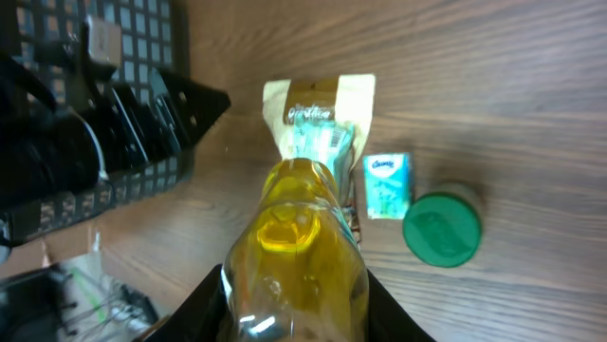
length (the teal packet at (386, 166)) (cm) = 7
the teal packet at (386, 166) depth value (cm) = 35
width across the teal packet at (386, 166) (cm) = 5
